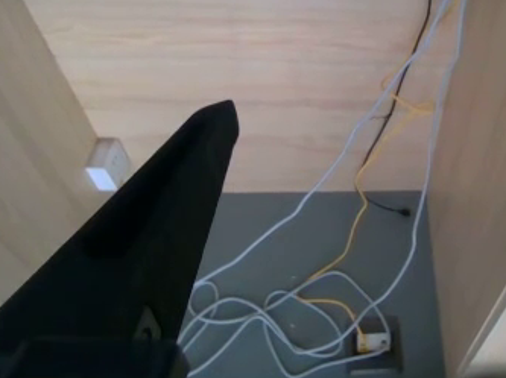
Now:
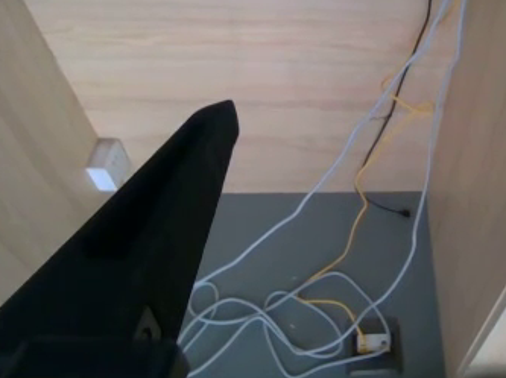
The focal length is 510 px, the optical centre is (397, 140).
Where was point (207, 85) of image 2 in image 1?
[206, 85]
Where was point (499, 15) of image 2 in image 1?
[499, 15]
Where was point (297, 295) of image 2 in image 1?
[296, 294]
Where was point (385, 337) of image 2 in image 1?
[385, 337]
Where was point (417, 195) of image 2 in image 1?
[417, 194]
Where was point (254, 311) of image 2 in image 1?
[254, 311]
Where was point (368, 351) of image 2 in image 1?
[368, 350]
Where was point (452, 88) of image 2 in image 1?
[451, 87]
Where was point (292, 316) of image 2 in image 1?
[292, 315]
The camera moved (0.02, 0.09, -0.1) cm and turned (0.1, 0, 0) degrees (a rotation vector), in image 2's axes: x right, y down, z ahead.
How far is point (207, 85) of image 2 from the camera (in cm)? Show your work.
Same point in image 1: (206, 85)
Lens distortion: small
With the camera's turn undone = (206, 85) rotated by (-0.1, 0, 0) degrees = (206, 86)
Parallax in x = 206 - 207 = -1 px, too small to triangulate
Depth by eye ≈ 96.3 cm
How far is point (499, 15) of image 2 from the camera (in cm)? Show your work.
Same point in image 1: (499, 15)
Lens distortion: small
With the camera's turn undone = (499, 15) rotated by (-0.1, 0, 0) degrees = (499, 16)
Parallax in y = 16 - 15 = 1 px, too small to triangulate
Depth by eye ≈ 66.5 cm
